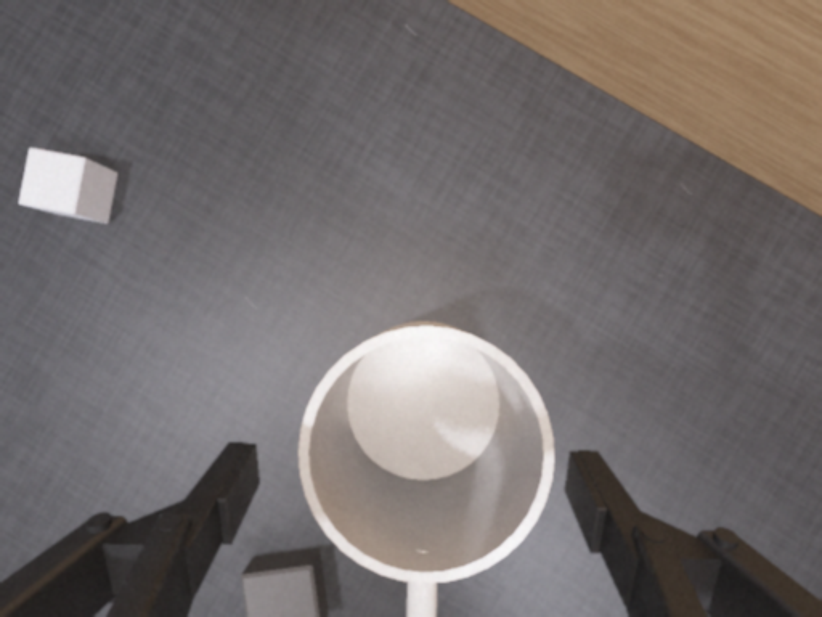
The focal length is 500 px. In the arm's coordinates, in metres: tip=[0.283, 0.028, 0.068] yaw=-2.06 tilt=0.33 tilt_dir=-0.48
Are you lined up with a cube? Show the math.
Cube: pixel (68, 185)
Spot straight below the gripper: (414, 401)
Error right in the image ≈ -0.155 m
Error up in the image ≈ 0.095 m
Image right, in the arm's axes = (cos(yaw), sin(yaw)) = (cos(-2.06), sin(-2.06)) = (-0.470, -0.883)
Image up, in the arm's axes = (-sin(yaw), cos(yaw)) = (0.883, -0.470)
Move = error right · image right + error up · image up = -0.155 · (-0.470, -0.883) + 0.095 · (0.883, -0.470) = (0.157, 0.092) m
Goal = tip + move = (0.283, 0.028) + (0.157, 0.092) = (0.440, 0.120) m
Length of the move = √(0.157² + 0.092²) = 0.182 m
Lined up (within 0.02 m)? 0.182 ≥ 0.02, so no
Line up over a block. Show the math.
Block: pixel (284, 585)
Spot straight below the gripper: (414, 401)
Error right in the image ≈ -0.057 m
Error up in the image ≈ -0.081 m
Image right, in the arm's axes = (cos(yaw), sin(yaw)) = (cos(-2.06), sin(-2.06)) = (-0.470, -0.883)
Image up, in the arm's axes = (-sin(yaw), cos(yaw)) = (0.883, -0.470)
Move = error right · image right + error up · image up = -0.057 · (-0.470, -0.883) + (-0.081) · (0.883, -0.470) = (-0.045, 0.088) m
Goal = tip + move = (0.283, 0.028) + (-0.045, 0.088) = (0.238, 0.116) m
Length of the move = √((-0.045)² + 0.088²) = 0.099 m
Lined up already (within 0.02 m)? 0.099 ≥ 0.02, so no
